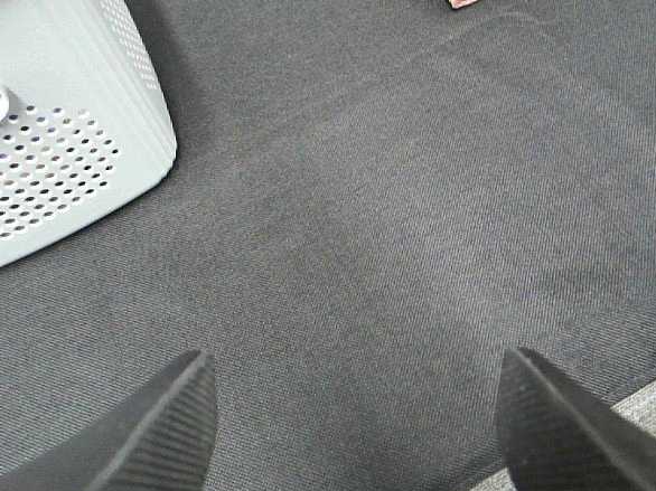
**Distance between end-effector fingertips and the perforated grey basket at (x=67, y=134)? Reply in plain English.**
The Euclidean distance from the gripper fingertips to the perforated grey basket at (x=67, y=134) is 301 millimeters.

